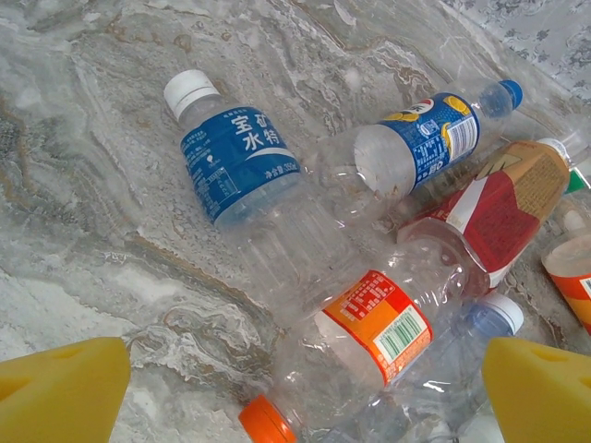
Question: After rotating the image a quarter turn to the right, would the blue-labelled bottle at pixel [235, 158] sit above or below the orange label at pixel [377, 329]? Format: JSON
Answer: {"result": "above"}

Question: To push the orange label at pixel [377, 329] toward the orange cap at pixel [266, 421], should I put my hand on the right or left side of the orange label at pixel [377, 329], as seen from the camera? Format: JSON
Answer: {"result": "right"}

Question: In a top-to-bottom list of what's in the photo, would the orange cap at pixel [266, 421] be placed after the blue-labelled bottle at pixel [235, 158]? Format: JSON
Answer: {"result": "yes"}

